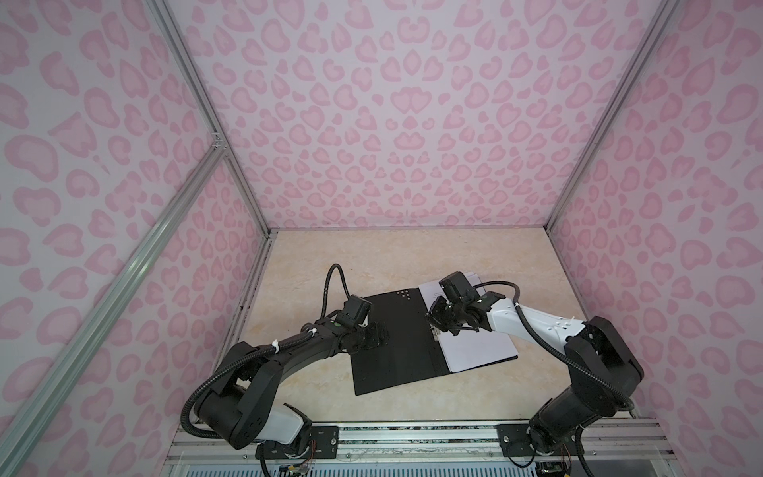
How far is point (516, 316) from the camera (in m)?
0.579
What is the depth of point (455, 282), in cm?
70.7
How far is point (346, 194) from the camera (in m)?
1.142
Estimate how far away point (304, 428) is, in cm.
65.9
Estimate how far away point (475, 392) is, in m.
0.828
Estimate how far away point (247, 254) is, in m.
1.152
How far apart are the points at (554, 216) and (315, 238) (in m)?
0.975
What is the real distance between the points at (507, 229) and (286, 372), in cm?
103.2
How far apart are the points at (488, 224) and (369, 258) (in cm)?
53.4
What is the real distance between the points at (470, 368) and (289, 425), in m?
0.505
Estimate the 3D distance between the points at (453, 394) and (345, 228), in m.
0.755
